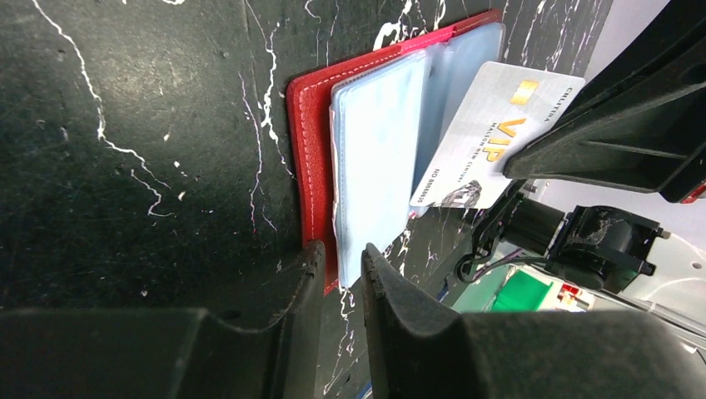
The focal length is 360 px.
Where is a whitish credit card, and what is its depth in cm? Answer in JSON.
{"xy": [487, 141], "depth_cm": 17.5}
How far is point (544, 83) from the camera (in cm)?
15.2
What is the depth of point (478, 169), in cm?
18.9
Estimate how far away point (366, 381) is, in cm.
29.9
